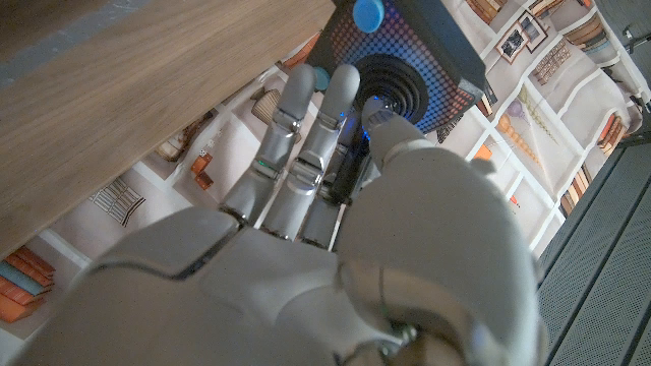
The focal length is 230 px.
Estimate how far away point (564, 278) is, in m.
1.275
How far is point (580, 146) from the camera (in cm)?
72.1
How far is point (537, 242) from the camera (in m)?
0.666
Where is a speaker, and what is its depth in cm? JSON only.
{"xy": [417, 61], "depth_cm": 11.3}
